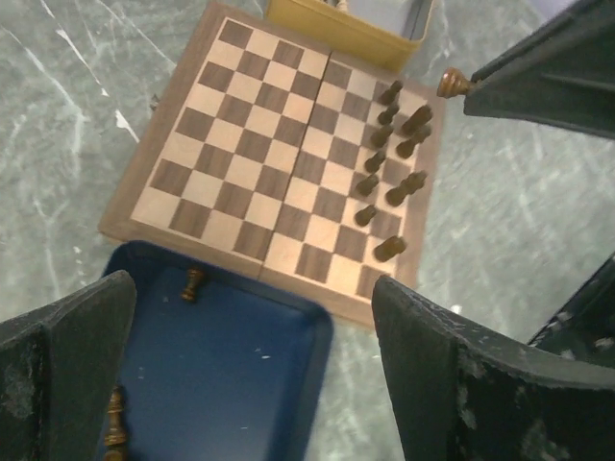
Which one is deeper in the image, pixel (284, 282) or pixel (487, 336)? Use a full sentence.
From the camera's viewpoint, the farther of pixel (487, 336) and pixel (284, 282) is pixel (284, 282).
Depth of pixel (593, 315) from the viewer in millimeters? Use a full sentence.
The camera's distance to pixel (593, 315) comes out to 472 mm.
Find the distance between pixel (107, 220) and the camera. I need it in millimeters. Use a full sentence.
Seen from the camera, pixel (107, 220) lies at a depth of 337 mm.
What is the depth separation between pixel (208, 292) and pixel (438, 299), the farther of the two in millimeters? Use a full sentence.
In this image, pixel (438, 299) is behind pixel (208, 292) by roughly 70 mm.
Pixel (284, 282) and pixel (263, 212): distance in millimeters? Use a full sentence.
Pixel (284, 282) and pixel (263, 212) are 67 mm apart.
